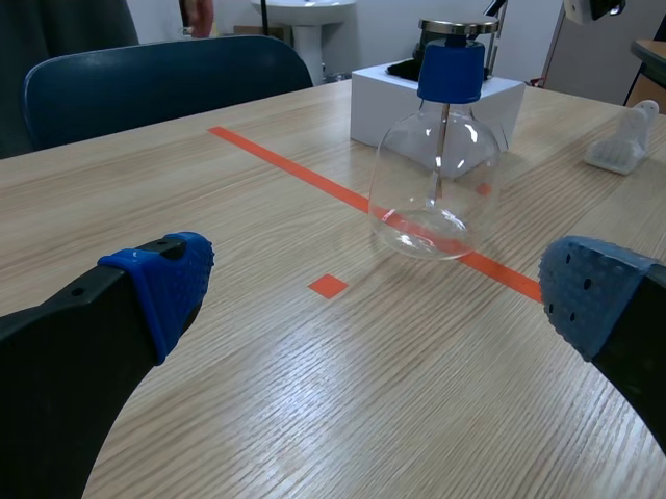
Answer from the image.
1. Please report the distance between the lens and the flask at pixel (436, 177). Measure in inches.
Around 10.2 inches.
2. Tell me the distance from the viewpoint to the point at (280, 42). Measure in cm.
Around 68.7 centimeters.
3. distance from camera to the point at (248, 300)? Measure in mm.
Around 265 millimeters.
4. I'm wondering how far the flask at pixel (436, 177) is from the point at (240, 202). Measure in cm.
Around 18.6 centimeters.
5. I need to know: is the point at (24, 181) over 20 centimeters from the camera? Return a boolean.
True
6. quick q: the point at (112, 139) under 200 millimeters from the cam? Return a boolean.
False
